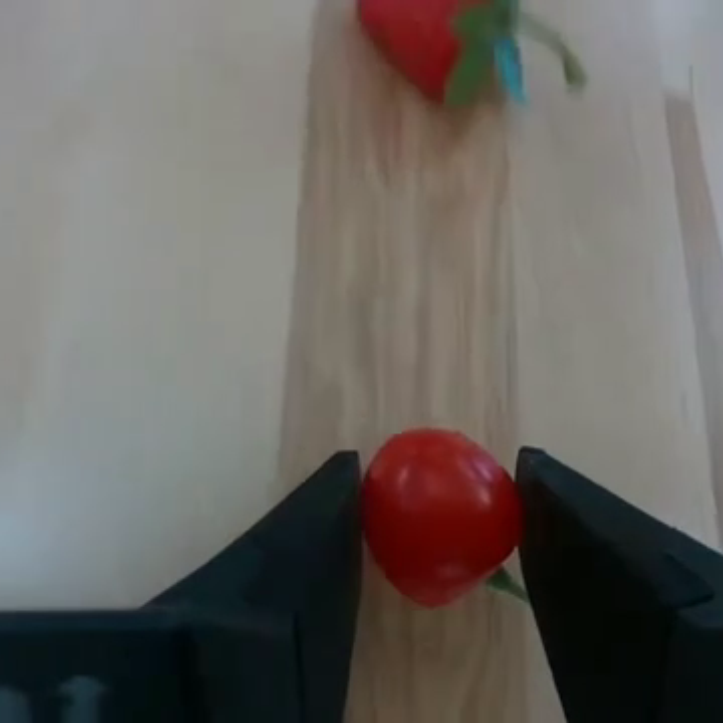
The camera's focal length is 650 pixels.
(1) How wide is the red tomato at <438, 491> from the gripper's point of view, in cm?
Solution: 2.4 cm
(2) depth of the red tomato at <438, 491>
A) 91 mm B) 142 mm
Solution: A
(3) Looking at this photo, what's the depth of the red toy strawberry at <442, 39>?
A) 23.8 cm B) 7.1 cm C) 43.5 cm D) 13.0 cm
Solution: D
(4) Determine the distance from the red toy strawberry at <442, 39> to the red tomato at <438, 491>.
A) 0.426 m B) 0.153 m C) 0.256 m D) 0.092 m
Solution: D
